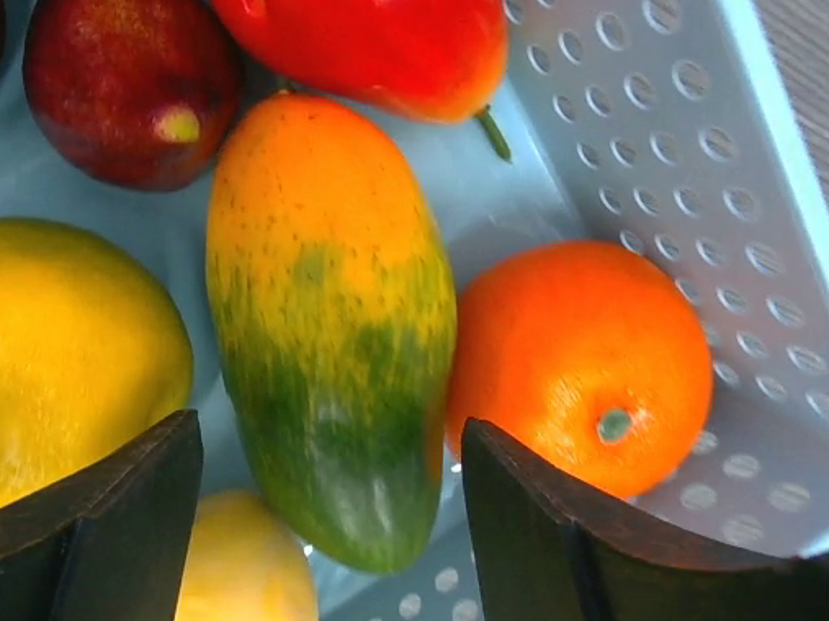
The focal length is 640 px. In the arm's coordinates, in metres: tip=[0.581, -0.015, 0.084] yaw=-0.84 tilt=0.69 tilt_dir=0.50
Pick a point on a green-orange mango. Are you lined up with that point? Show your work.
Green-orange mango: pixel (331, 327)
Going straight down, the gripper lands at: (329, 427)
Gap right in the picture ≈ -0.002 m
Gap up in the picture ≈ 0.025 m
Picture right, in the arm's axes = (cos(yaw), sin(yaw)) = (cos(-0.84), sin(-0.84)) = (0.667, -0.745)
Picture up, in the arm's axes = (-sin(yaw), cos(yaw)) = (0.745, 0.667)
Move = gap right × picture right + gap up × picture up = -0.002 × (0.667, -0.745) + 0.025 × (0.745, 0.667) = (0.017, 0.018) m
Target = tip + move = (0.581, -0.015) + (0.017, 0.018) = (0.598, 0.003) m
Length of the move = √(0.017² + 0.018²) = 0.025 m
Lined up (within 0.02 m)? 0.025 ≥ 0.02, so no
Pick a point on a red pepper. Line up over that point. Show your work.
Red pepper: pixel (363, 26)
Going straight down, the gripper lands at: (329, 427)
Gap right in the picture ≈ 0.005 m
Gap up in the picture ≈ 0.085 m
Picture right, in the arm's axes = (cos(yaw), sin(yaw)) = (cos(-0.84), sin(-0.84)) = (0.667, -0.745)
Picture up, in the arm's axes = (-sin(yaw), cos(yaw)) = (0.745, 0.667)
Move = gap right × picture right + gap up × picture up = 0.005 × (0.667, -0.745) + 0.085 × (0.745, 0.667) = (0.067, 0.053) m
Target = tip + move = (0.581, -0.015) + (0.067, 0.053) = (0.648, 0.038) m
Length of the move = √(0.067² + 0.053²) = 0.085 m
Lined up before the move (within 0.02 m)? 0.085 ≥ 0.02, so no
